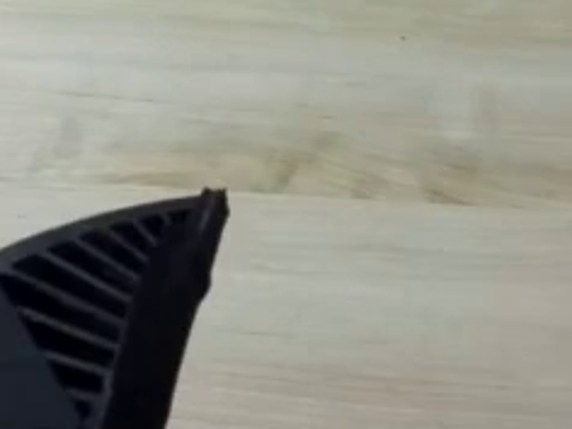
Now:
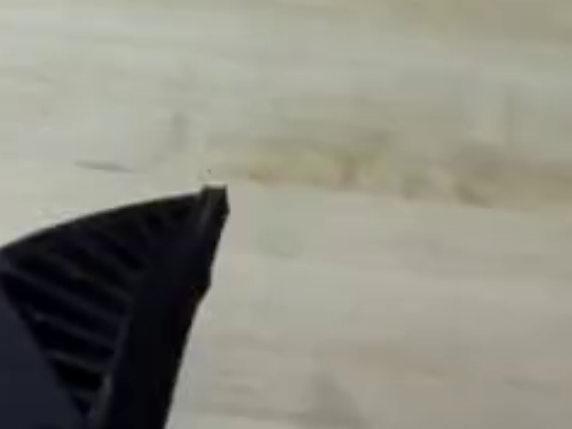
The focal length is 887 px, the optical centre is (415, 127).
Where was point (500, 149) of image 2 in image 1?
[475, 147]
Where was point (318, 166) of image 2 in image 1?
[245, 169]
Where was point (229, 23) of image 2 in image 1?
[145, 36]
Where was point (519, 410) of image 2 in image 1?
out of view
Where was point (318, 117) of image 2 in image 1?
[247, 121]
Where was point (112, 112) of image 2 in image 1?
out of view
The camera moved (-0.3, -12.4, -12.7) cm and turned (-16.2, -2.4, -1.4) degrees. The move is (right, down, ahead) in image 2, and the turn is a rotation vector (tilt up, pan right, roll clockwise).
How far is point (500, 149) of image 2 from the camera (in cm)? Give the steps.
Same point in image 1: (475, 147)
Lens distortion: small
Corrected for the turn = (475, 147) rotated by (16.2, 2.4, 1.4) degrees = (518, -108)
Disparity in y = -108 - 149 = -257 px
Pixels from centre = -108 - 127 = -235 px
Depth = (focal length * move down - pixels from centre * move ahead) / disparity = (887 * (-12.4) - (-235) * (-12.7)) / (-257) = (-10998.8 - 2984.5) / (-257) = -13983.3 / (-257) = 54.4 cm
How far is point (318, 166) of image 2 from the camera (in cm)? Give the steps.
Same point in image 1: (245, 169)
Lens distortion: small
Corrected for the turn = (245, 169) rotated by (16.2, 2.4, 1.4) degrees = (281, -89)
Disparity in y = -89 - 166 = -255 px
Pixels from centre = -89 - 127 = -216 px
Depth = (focal length * move down - pixels from centre * move ahead) / disparity = (887 * (-12.4) - (-216) * (-12.7)) / (-255) = (-10998.8 - 2743.2) / (-255) = -13742 / (-255) = 53.9 cm
